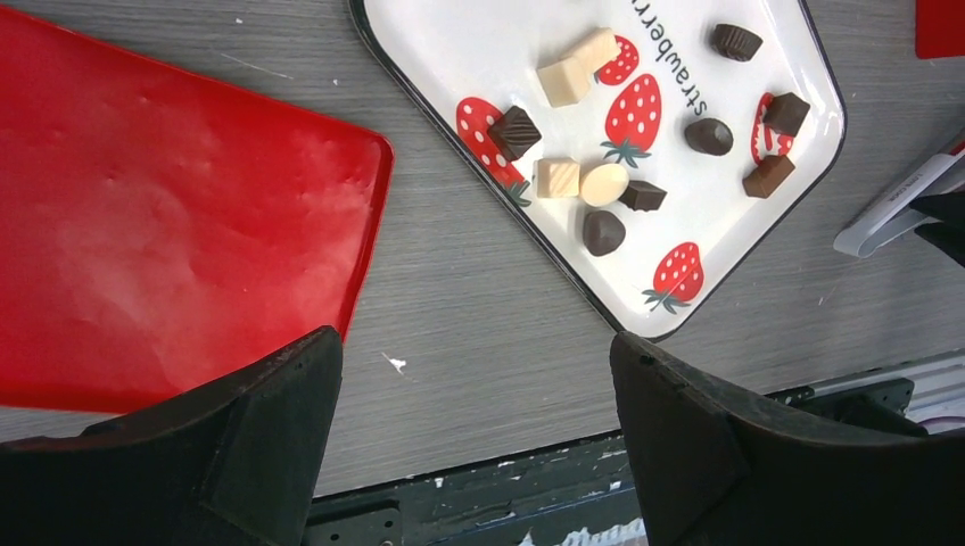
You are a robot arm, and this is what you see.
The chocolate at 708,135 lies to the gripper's right.
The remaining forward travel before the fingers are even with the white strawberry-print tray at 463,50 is 0.22m.
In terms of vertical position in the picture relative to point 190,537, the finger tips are further up.
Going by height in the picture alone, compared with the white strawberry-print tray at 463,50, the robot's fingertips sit lower.
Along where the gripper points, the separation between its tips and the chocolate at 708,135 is 0.23m.
